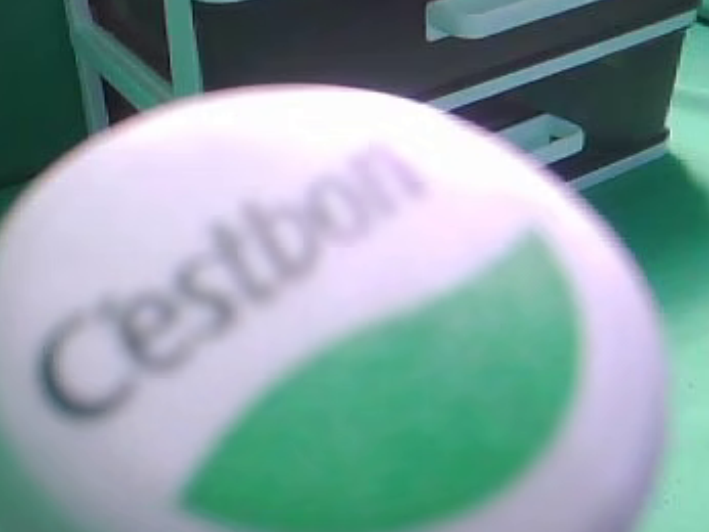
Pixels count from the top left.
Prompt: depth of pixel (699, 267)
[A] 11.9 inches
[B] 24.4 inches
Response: [B]

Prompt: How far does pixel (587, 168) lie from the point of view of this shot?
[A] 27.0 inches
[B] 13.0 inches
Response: [A]

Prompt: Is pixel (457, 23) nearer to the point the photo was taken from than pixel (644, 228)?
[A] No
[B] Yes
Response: [B]

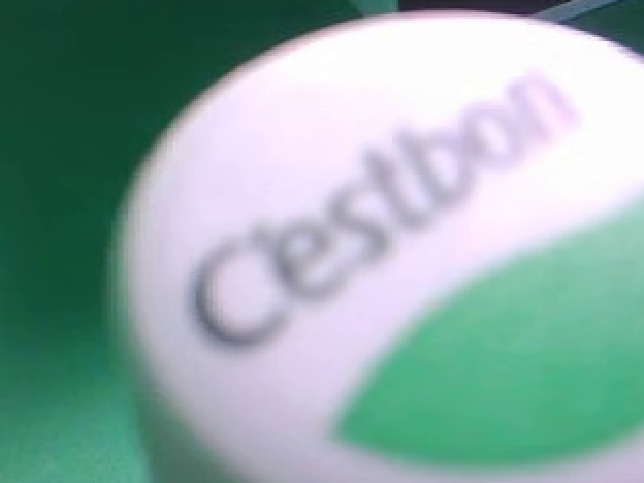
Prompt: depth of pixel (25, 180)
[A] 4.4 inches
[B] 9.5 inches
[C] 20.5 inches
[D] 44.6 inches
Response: [C]

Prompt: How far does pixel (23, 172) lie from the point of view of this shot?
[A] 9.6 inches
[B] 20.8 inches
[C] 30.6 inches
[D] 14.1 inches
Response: [B]

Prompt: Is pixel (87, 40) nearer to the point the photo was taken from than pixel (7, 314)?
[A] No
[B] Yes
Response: [A]

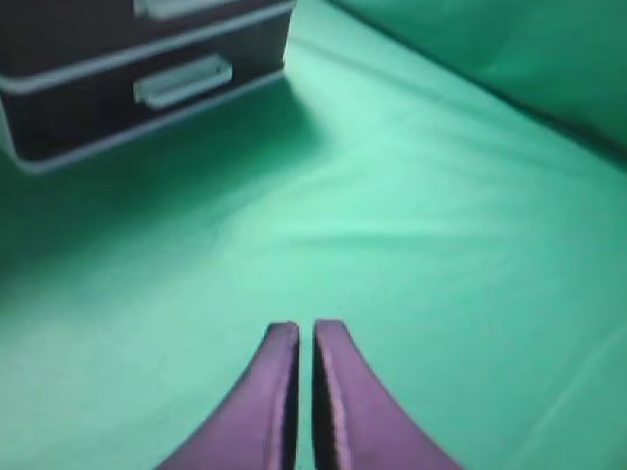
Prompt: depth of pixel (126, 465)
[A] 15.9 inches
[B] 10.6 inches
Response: [A]

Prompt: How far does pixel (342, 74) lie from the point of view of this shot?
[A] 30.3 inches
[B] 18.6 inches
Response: [A]

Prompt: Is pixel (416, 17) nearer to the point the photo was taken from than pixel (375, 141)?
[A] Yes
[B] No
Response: [B]

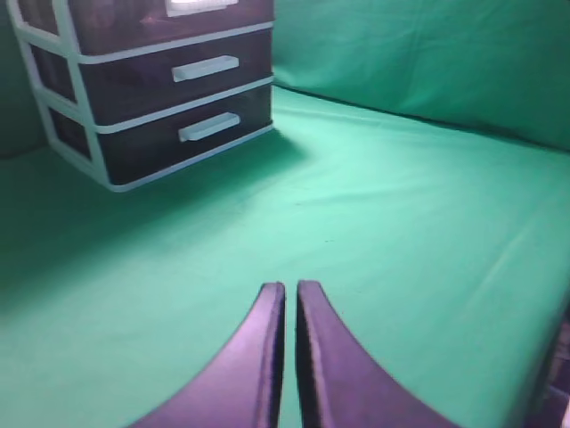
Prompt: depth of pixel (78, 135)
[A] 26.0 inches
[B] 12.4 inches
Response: [A]

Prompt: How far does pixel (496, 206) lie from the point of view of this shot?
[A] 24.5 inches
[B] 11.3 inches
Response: [A]

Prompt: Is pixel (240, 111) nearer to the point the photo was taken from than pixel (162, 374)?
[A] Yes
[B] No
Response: [B]

